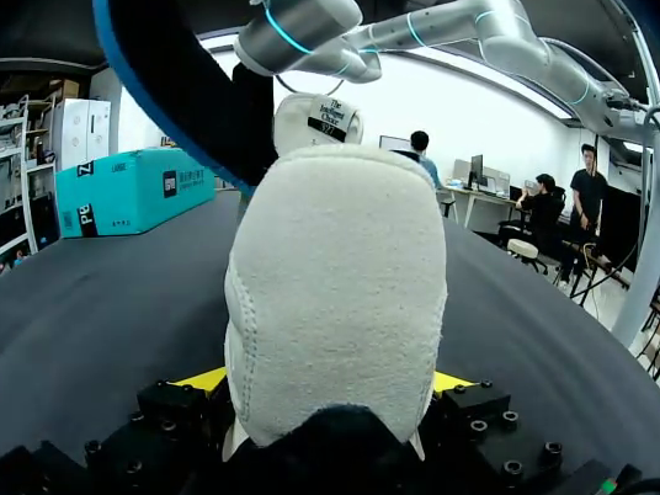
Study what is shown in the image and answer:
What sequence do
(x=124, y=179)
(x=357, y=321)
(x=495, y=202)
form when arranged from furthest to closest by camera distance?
1. (x=495, y=202)
2. (x=124, y=179)
3. (x=357, y=321)

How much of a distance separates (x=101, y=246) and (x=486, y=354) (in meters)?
0.545

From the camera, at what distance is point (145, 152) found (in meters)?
0.369

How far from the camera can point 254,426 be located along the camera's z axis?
5.6cm

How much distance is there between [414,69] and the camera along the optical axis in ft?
9.173

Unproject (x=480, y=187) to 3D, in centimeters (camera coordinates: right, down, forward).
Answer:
(204.0, -85.1, 305.2)

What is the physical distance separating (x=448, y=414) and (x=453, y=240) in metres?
0.436

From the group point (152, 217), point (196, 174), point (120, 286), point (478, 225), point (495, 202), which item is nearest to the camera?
point (120, 286)

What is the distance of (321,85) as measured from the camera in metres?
2.835

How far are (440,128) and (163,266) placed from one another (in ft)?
12.060

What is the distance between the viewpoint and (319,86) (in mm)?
2840

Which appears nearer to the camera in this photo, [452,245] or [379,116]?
[452,245]

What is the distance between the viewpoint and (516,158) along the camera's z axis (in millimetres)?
3174

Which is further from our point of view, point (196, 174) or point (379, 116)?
point (379, 116)

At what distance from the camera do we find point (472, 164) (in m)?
3.103

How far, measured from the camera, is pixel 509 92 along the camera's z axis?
2.823 meters

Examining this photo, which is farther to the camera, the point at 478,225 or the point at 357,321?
the point at 478,225

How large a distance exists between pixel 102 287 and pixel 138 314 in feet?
0.311

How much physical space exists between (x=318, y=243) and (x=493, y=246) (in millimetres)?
504

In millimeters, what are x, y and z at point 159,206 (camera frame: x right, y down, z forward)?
(-345, -92, 444)

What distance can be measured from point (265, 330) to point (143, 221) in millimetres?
475

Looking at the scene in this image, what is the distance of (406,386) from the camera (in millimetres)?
53

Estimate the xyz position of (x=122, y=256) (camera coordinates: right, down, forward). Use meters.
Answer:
(-0.298, 0.006, 0.287)
